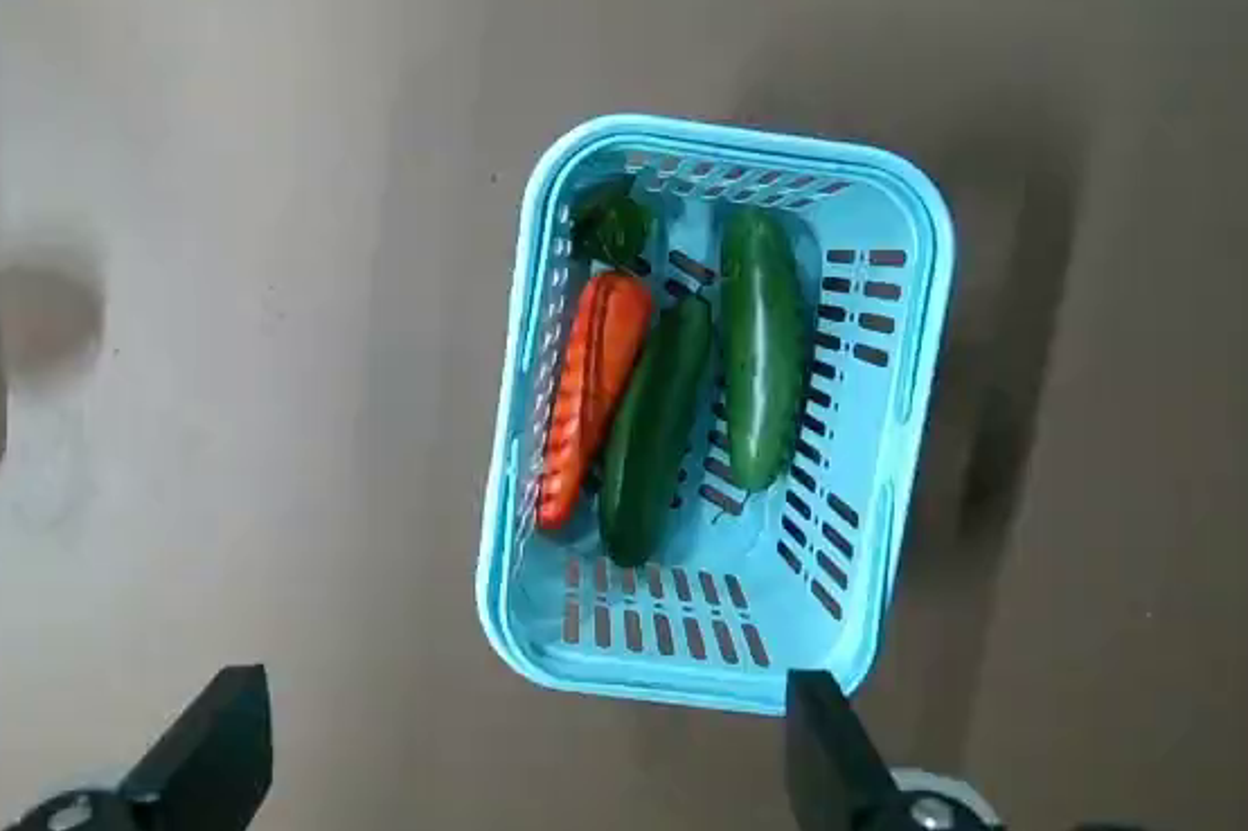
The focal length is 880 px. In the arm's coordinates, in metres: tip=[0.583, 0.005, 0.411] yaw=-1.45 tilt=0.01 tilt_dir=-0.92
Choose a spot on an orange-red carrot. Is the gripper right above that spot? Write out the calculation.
Orange-red carrot: at (586, 388)
Spot straight below the gripper: (566, 392)
Offset right in the picture ~ 0.012 m
Offset up in the picture ~ 0.003 m
Picture right, in the arm's axes = (cos(yaw), sin(yaw)) = (cos(-1.45), sin(-1.45)) = (0.121, -0.993)
Picture up, in the arm's axes = (-sin(yaw), cos(yaw)) = (0.993, 0.121)
Move = offset right * picture right + offset up * picture up = 0.012 * (0.121, -0.993) + 0.003 * (0.993, 0.121) = (0.004, -0.012) m
Target = tip + move = (0.583, 0.005) + (0.004, -0.012) = (0.587, -0.007) m
Distance to move = sqrt(0.004**2 + (-0.012)**2) = 0.013 m
Lined up (within 0.02 m)? 0.013 < 0.02, so yes
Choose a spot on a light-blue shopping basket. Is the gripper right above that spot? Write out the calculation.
Light-blue shopping basket: at (667, 624)
Spot straight below the gripper: (566, 392)
Offset right in the picture ~ 0.057 m
Offset up in the picture ~ -0.124 m
Picture right, in the arm's axes = (cos(yaw), sin(yaw)) = (cos(-1.45), sin(-1.45)) = (0.121, -0.993)
Picture up, in the arm's axes = (-sin(yaw), cos(yaw)) = (0.993, 0.121)
Move = offset right * picture right + offset up * picture up = 0.057 * (0.121, -0.993) + (-0.124) * (0.993, 0.121) = (-0.116, -0.072) m
Target = tip + move = (0.583, 0.005) + (-0.116, -0.072) = (0.467, -0.067) m
Distance to move = sqrt((-0.116)**2 + (-0.072)**2) = 0.137 m
Lined up (within 0.02 m)? 0.137 >= 0.02, so no
